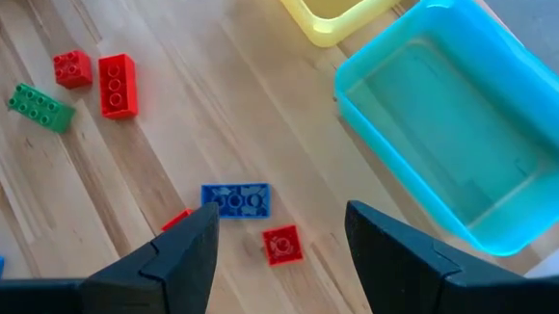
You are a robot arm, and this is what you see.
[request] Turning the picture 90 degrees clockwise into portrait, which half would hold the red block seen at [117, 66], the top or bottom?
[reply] top
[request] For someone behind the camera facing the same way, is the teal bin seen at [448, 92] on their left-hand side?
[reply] no
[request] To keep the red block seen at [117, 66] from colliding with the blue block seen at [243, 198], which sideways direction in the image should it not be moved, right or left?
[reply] right
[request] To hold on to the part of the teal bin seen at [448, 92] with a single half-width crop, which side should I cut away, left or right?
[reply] left
